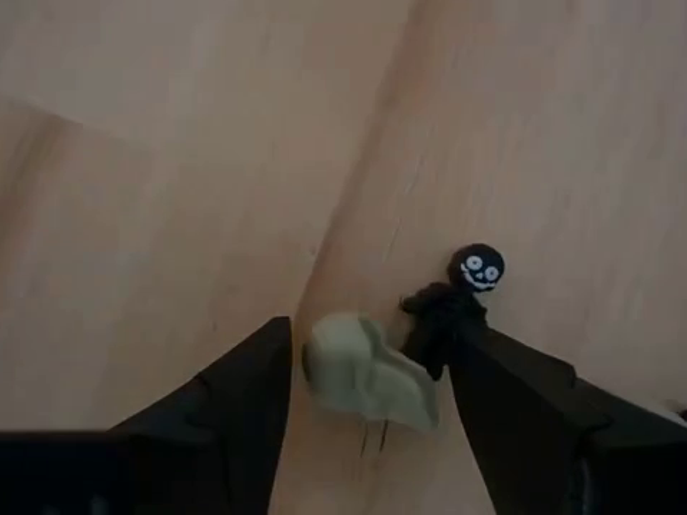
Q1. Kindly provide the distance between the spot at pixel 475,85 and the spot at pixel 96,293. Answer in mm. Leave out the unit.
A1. 112

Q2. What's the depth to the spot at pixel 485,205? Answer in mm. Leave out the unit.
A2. 124

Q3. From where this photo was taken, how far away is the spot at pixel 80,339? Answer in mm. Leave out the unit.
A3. 111

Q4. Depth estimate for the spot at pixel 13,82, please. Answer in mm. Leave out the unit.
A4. 115

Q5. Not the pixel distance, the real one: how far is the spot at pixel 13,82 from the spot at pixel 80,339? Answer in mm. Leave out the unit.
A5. 67

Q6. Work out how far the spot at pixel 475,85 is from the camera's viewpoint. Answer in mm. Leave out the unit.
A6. 126

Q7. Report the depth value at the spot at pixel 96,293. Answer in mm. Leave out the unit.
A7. 112

